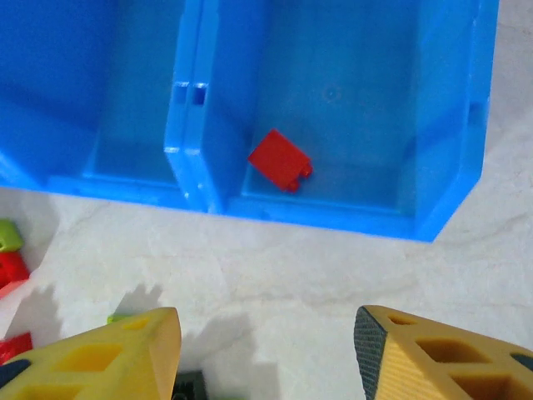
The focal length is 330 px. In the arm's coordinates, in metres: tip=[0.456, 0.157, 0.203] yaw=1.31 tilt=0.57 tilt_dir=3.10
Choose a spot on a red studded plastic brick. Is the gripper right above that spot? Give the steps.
Red studded plastic brick: pixel (13, 346)
Spot straight below the gripper: (297, 263)
Gap right in the picture ≈ -0.266 m
Gap up in the picture ≈ -0.075 m
Picture right, in the arm's axes = (cos(yaw), sin(yaw)) = (cos(1.31), sin(1.31)) = (0.258, 0.966)
Picture up, in the arm's axes = (-sin(yaw), cos(yaw)) = (-0.966, 0.258)
Move = gap right × picture right + gap up × picture up = -0.266 × (0.258, 0.966) + (-0.075) × (-0.966, 0.258) = (0.004, -0.276) m
Target = tip + move = (0.456, 0.157) + (0.004, -0.276) = (0.460, -0.119) m
Length of the move = √(0.004² + (-0.276)²) = 0.276 m
Lined up (within 0.02 m)? 0.276 ≥ 0.02, so no
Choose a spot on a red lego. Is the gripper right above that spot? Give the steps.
Red lego: pixel (276, 157)
Spot straight below the gripper: (297, 263)
Gap right in the picture ≈ -0.012 m
Gap up in the picture ≈ 0.084 m
Picture right, in the arm's axes = (cos(yaw), sin(yaw)) = (cos(1.31), sin(1.31)) = (0.258, 0.966)
Picture up, in the arm's axes = (-sin(yaw), cos(yaw)) = (-0.966, 0.258)
Move = gap right × picture right + gap up × picture up = -0.012 × (0.258, 0.966) + 0.084 × (-0.966, 0.258) = (-0.084, 0.010) m
Target = tip + move = (0.456, 0.157) + (-0.084, 0.010) = (0.372, 0.167) m
Length of the move = √((-0.084)² + 0.010²) = 0.085 m
Lined up (within 0.02 m)? 0.085 ≥ 0.02, so no
